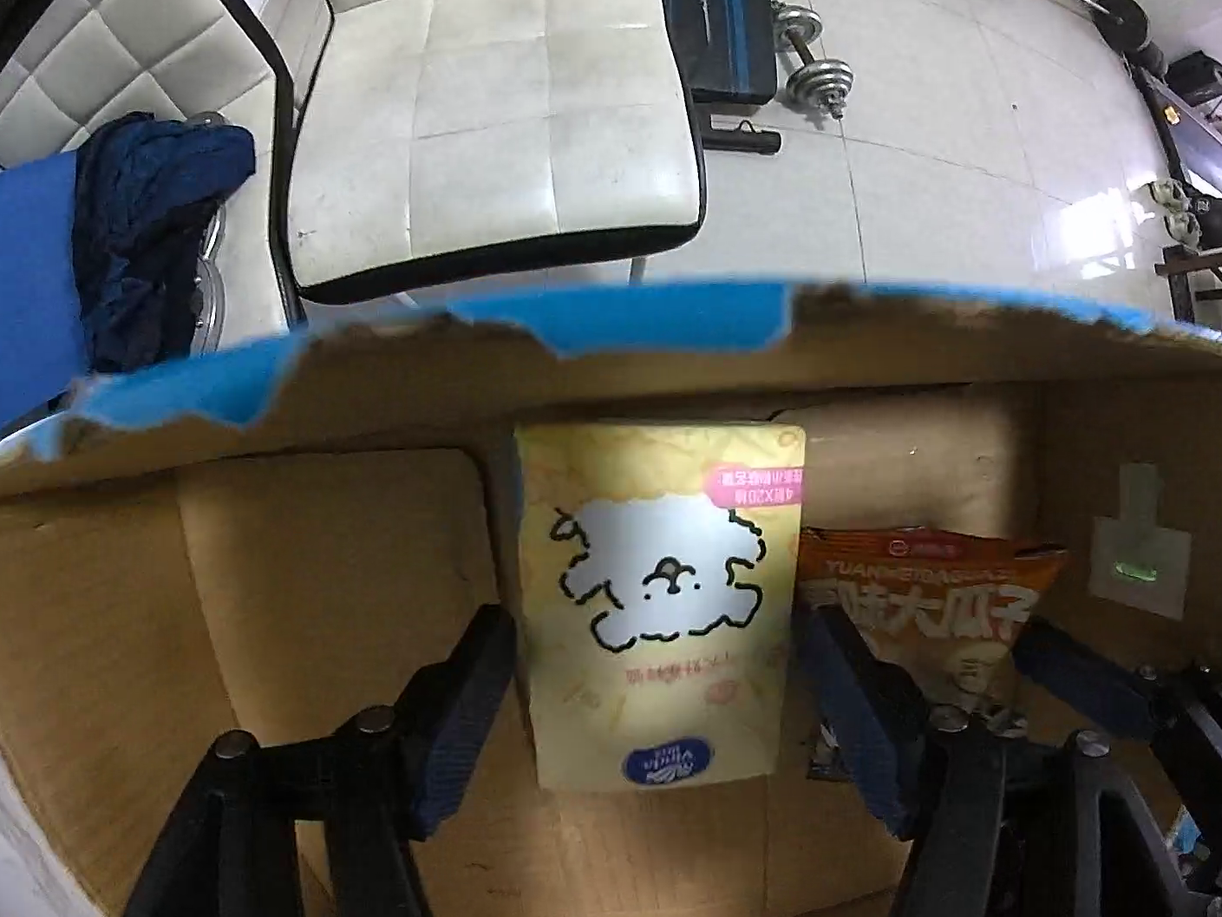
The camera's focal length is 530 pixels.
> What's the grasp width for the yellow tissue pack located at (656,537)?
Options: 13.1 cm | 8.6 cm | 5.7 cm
5.7 cm
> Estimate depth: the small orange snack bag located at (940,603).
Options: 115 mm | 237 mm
115 mm
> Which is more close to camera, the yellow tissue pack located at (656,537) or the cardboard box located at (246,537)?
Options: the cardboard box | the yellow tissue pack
the yellow tissue pack
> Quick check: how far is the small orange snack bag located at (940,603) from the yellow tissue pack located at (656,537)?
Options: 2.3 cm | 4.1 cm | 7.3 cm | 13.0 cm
7.3 cm
